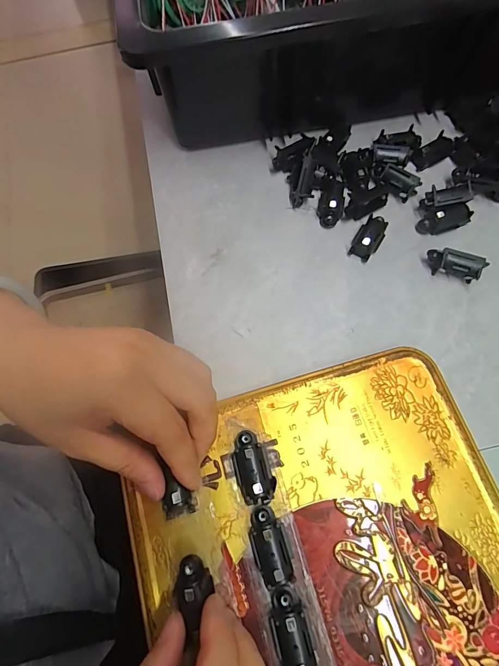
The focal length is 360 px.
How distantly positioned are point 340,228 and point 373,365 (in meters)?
0.109

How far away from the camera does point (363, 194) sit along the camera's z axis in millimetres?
268

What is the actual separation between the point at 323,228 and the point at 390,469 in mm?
169

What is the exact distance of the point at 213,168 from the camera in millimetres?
292

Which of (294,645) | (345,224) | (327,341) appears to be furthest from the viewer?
(345,224)

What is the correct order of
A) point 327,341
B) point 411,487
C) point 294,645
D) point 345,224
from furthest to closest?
point 345,224, point 327,341, point 411,487, point 294,645

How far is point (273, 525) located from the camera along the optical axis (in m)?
0.183

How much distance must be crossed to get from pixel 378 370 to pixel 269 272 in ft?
0.326

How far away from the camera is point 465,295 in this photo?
24.8 centimetres

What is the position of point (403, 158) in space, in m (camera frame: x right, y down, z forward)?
(0.115, -0.130, 0.271)

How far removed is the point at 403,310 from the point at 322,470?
119mm

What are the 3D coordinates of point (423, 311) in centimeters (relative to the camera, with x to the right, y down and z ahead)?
(11.7, -1.4, 24.5)

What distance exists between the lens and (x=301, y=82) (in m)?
0.280

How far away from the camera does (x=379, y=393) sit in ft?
0.703

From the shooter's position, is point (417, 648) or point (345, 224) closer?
point (417, 648)

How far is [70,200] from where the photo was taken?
1371 millimetres

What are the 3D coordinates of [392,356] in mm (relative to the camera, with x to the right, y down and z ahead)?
(87, 14, 222)

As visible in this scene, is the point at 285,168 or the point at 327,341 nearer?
the point at 327,341

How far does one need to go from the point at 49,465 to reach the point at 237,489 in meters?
0.222

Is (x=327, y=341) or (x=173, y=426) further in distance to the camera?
(x=327, y=341)

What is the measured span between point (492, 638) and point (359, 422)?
0.371ft

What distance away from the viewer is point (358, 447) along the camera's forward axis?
0.204 metres

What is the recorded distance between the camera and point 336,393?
215 mm
